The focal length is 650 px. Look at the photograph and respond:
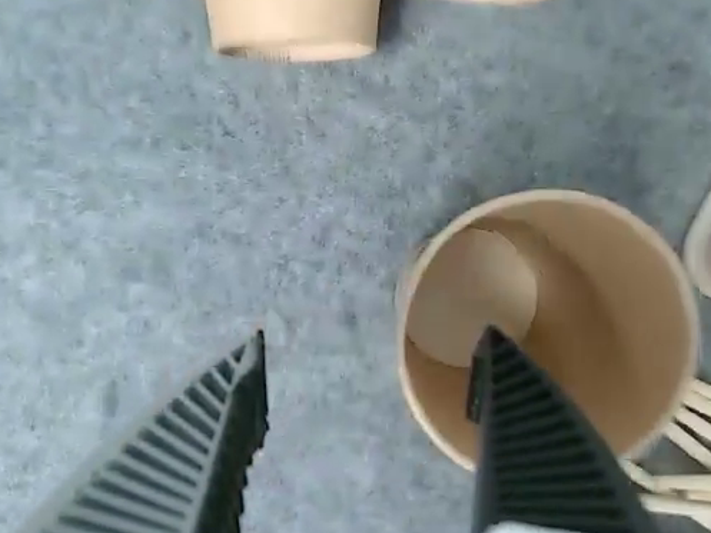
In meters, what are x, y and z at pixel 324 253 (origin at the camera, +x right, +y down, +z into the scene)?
(-0.011, -0.005, 0.233)

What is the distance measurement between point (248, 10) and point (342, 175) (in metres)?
0.067

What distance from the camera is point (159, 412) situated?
0.104 m

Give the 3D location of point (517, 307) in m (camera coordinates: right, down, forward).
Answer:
(0.057, 0.015, 0.233)

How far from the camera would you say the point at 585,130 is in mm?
238

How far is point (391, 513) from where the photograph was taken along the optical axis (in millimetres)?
243

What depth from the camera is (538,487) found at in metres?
0.091

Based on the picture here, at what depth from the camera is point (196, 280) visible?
22.9 cm

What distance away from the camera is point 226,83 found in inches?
8.65

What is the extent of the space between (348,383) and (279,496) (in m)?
0.052

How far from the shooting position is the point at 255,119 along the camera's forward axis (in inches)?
8.80

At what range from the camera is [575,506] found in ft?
0.284

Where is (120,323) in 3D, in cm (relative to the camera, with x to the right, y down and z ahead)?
(-8.4, 2.1, 22.9)

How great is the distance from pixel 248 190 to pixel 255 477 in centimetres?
10.6

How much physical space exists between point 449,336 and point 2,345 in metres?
0.160

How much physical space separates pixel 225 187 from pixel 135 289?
1.91 inches

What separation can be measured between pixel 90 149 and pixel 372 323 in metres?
0.115

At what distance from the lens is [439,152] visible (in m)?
0.235
